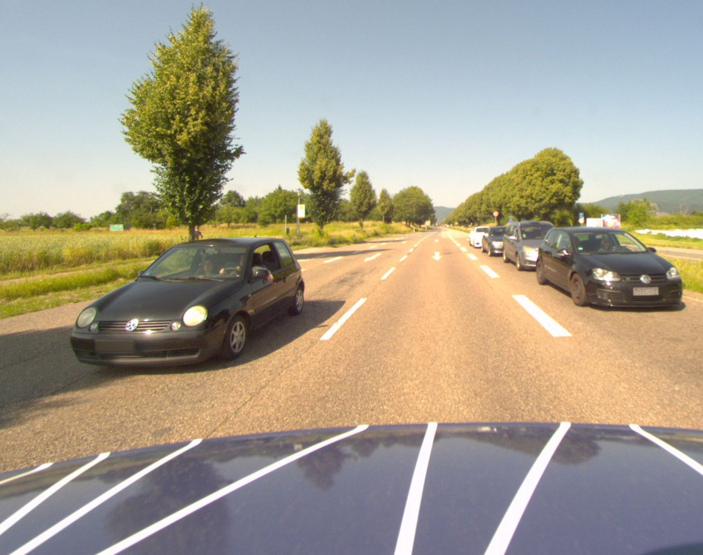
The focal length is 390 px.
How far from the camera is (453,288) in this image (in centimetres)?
1006

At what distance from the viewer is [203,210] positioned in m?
18.1

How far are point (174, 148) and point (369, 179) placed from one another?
138ft

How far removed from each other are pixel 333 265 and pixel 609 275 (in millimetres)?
12606

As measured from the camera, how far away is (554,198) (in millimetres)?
65683

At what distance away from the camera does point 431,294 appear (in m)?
9.30

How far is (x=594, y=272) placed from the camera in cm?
622

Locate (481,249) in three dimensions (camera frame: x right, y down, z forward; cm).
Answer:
(834, -171, 2393)

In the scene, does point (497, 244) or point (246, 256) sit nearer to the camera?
point (246, 256)

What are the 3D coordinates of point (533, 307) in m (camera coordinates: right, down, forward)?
(3.59, 0.62, 7.29)

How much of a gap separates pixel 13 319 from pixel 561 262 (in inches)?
432

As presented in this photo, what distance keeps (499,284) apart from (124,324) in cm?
820

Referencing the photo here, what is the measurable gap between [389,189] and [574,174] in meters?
35.3

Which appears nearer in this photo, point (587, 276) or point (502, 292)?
point (587, 276)

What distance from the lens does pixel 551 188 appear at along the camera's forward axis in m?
65.7

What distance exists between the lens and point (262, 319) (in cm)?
593

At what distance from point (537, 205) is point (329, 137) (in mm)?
46924

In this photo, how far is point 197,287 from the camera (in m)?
6.47

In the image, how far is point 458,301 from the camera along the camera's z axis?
834cm

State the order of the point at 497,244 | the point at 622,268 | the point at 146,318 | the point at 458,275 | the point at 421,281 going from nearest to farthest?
1. the point at 146,318
2. the point at 622,268
3. the point at 421,281
4. the point at 458,275
5. the point at 497,244

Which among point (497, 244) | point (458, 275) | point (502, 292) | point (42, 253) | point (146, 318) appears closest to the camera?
point (146, 318)

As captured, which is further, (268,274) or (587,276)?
(268,274)

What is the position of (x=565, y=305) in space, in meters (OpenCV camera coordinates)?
(4.33, 0.61, 7.37)
